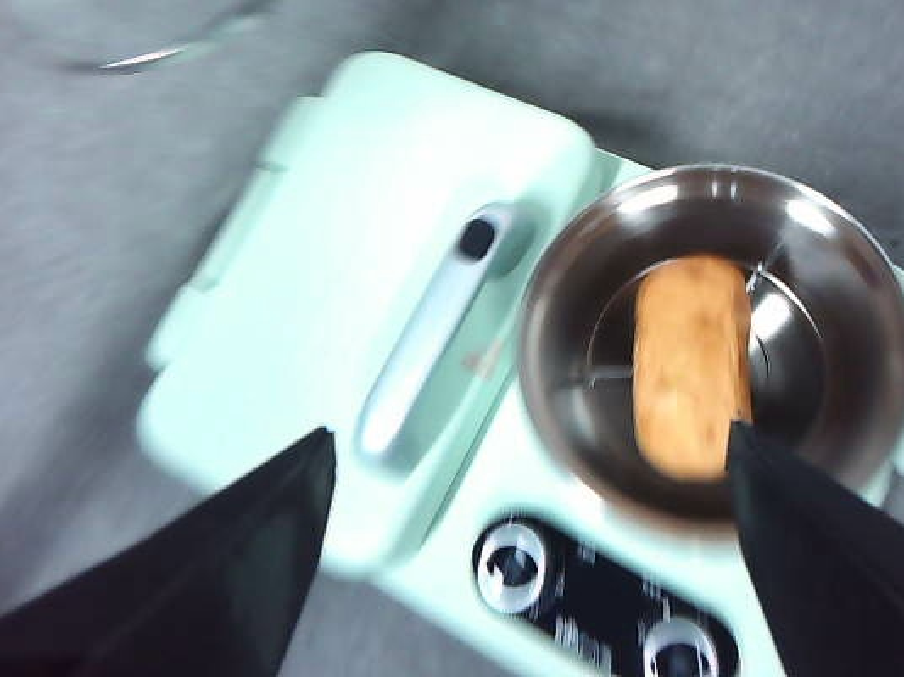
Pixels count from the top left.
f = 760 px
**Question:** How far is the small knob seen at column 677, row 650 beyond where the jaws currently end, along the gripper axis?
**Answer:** around 147 millimeters

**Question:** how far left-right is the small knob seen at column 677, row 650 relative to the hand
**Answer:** right 65 millimeters

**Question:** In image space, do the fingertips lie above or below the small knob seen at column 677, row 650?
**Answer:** above

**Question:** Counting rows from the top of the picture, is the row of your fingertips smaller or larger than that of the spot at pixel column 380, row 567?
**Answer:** smaller

